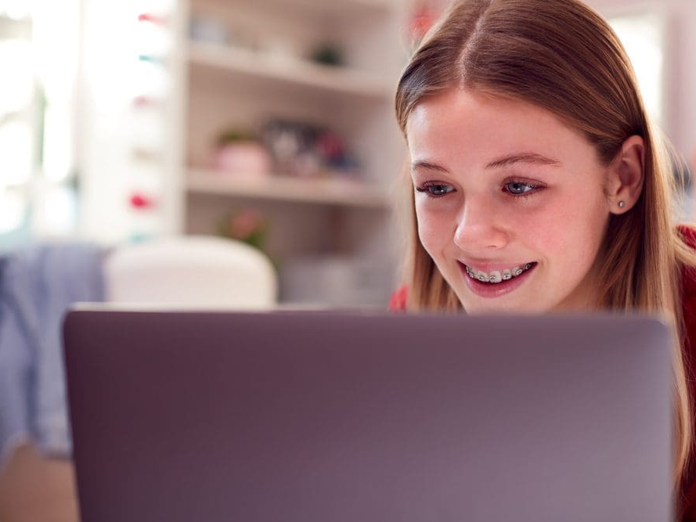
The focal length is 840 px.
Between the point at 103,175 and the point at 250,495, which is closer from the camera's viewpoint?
the point at 250,495

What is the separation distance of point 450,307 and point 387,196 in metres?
2.49

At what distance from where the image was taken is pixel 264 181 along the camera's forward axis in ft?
10.7

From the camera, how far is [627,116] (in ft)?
3.02

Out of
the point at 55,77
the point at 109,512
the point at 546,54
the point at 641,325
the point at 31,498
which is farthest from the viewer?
the point at 55,77

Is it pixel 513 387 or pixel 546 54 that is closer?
pixel 513 387

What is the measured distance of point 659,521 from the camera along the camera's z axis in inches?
18.7

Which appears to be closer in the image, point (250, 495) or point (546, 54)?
point (250, 495)

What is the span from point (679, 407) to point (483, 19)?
0.45 metres

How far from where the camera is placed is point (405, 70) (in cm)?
98

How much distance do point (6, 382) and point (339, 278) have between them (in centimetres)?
168

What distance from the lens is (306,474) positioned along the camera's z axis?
1.70ft

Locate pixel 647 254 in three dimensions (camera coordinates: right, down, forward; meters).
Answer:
(0.33, -0.01, 0.92)

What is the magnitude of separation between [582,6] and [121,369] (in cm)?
62

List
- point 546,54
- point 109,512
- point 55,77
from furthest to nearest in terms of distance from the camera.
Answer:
point 55,77 > point 546,54 > point 109,512

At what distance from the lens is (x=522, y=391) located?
1.54ft

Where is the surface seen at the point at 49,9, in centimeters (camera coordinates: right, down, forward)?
(-102, -86, 287)

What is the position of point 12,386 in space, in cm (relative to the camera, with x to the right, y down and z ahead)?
(-68, 25, 171)

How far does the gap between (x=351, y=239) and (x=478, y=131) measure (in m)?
2.96

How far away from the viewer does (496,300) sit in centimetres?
92

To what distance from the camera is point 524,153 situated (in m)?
0.83

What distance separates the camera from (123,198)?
3.07 meters

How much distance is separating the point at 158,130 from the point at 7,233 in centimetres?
67
